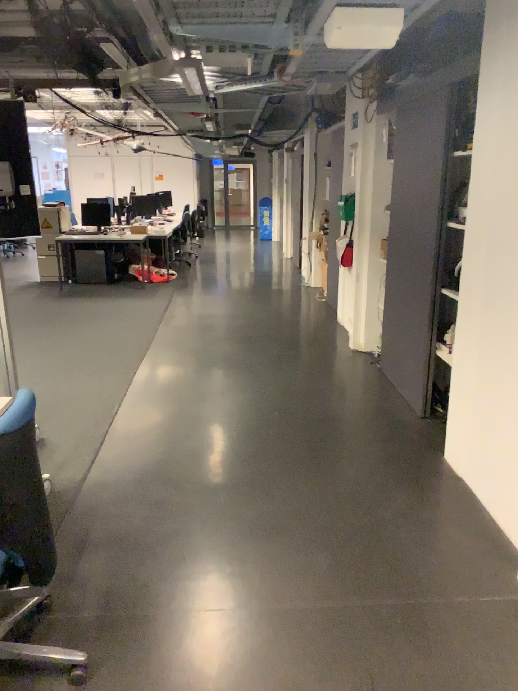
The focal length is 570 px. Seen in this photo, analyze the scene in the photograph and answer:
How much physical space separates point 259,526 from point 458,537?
2.87 ft

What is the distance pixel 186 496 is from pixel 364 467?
0.98 meters

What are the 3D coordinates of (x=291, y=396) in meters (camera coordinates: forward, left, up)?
(4.13, -0.24, -0.42)

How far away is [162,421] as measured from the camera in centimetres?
372

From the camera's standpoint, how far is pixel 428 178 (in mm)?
3439

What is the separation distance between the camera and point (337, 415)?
3.80 meters

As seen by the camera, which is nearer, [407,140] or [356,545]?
[356,545]

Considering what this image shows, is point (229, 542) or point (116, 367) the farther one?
point (116, 367)

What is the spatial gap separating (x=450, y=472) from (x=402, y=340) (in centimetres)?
131

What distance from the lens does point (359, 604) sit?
2119 mm

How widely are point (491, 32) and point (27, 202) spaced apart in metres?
2.28

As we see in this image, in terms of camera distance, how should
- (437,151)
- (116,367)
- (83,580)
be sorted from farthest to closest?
(116,367)
(437,151)
(83,580)

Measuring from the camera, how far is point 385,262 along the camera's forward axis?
14.8 feet

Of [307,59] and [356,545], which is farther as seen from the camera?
[307,59]

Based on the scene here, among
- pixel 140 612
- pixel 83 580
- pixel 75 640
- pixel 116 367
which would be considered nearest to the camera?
pixel 75 640

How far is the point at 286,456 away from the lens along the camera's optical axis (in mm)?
3254

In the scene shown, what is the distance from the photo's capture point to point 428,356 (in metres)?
3.60

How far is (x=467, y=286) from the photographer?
110 inches

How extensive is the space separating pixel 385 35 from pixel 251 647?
2.24 m

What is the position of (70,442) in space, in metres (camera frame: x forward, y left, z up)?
(3.40, 1.11, -0.62)

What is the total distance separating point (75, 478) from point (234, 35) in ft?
7.54

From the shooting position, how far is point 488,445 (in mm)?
2734

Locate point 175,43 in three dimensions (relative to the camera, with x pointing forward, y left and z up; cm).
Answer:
(286, 41, 147)
